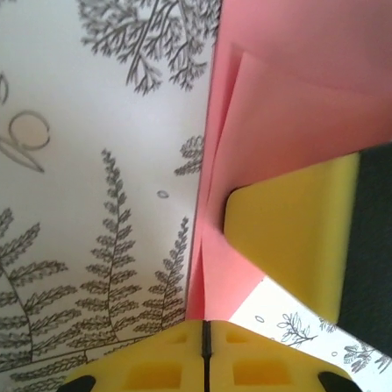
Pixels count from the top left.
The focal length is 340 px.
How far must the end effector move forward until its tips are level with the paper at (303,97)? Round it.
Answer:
Around 2 inches to go.
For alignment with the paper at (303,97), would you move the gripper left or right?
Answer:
I'm going with right.
